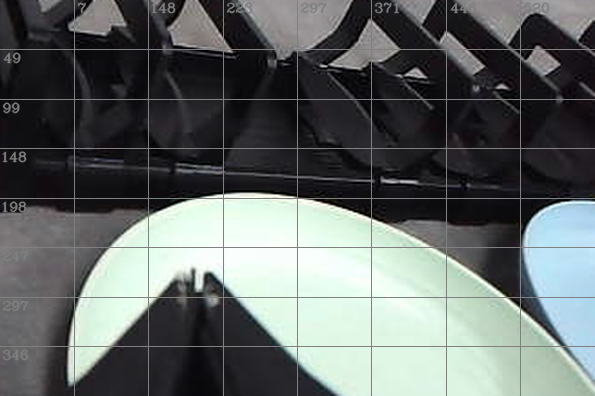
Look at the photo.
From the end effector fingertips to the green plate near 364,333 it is 8.2 in.
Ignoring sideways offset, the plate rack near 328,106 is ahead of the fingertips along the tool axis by 11.6 in.
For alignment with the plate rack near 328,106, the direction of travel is right.
